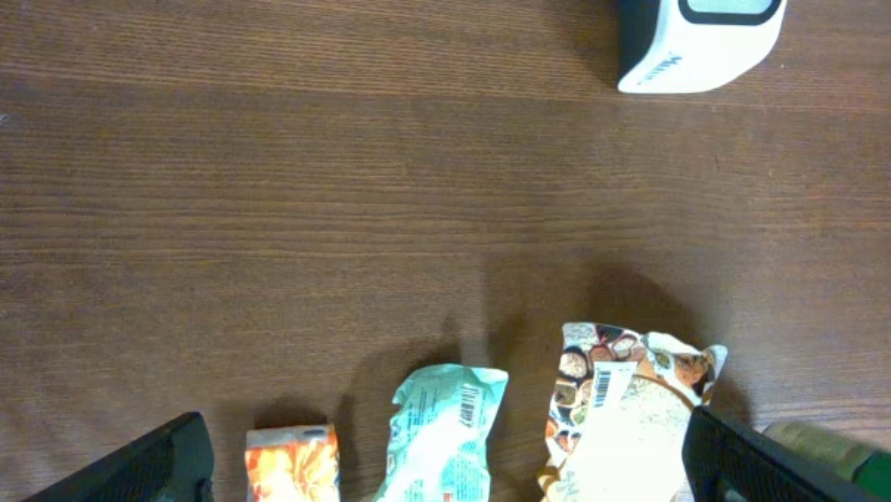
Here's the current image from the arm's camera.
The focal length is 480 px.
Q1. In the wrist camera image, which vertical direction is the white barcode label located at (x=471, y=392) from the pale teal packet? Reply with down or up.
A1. up

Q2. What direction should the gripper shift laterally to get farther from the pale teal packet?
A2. right

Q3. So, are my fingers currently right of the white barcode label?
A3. no

